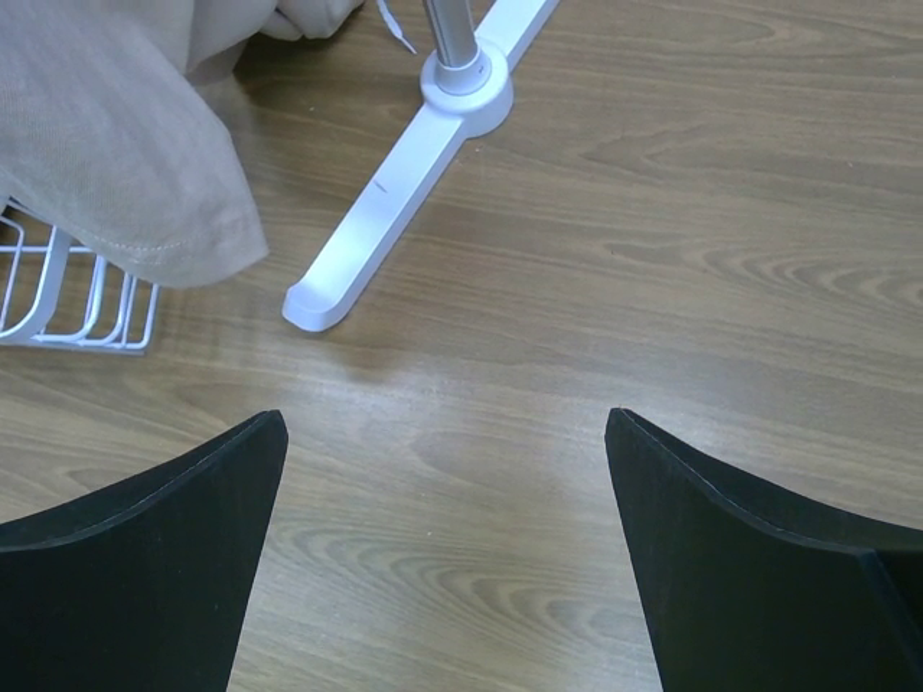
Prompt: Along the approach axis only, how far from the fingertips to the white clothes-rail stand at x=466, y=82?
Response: Approximately 26.1 centimetres.

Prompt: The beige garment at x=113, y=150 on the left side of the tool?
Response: Yep.

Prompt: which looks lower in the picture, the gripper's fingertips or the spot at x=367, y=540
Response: The spot at x=367, y=540.

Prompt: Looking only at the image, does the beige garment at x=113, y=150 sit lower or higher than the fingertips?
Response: Higher.

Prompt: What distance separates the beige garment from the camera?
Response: Approximately 17.5 centimetres.

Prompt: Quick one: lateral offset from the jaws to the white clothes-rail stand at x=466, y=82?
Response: Right by 0.9 centimetres.

